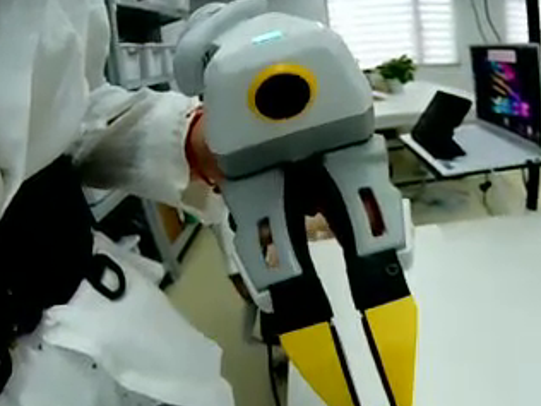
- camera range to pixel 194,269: 2247 millimetres
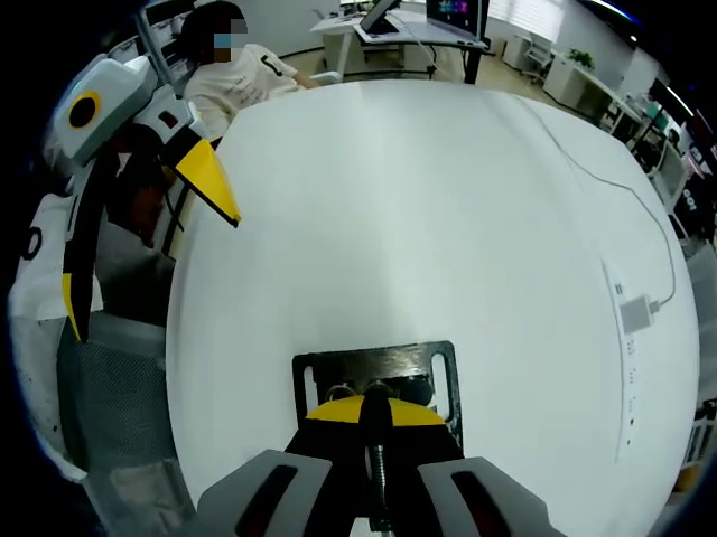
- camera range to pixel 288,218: 245 millimetres
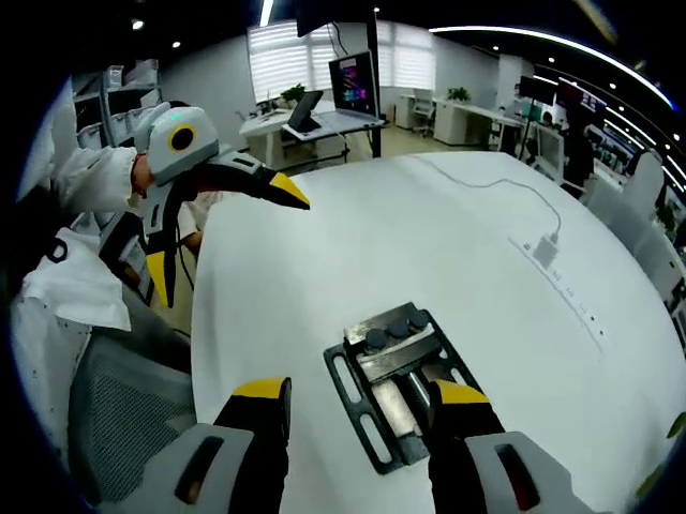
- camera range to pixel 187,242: 632 millimetres
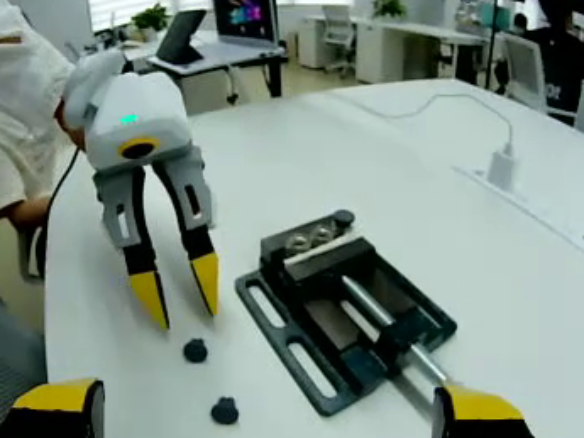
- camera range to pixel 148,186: 478 millimetres
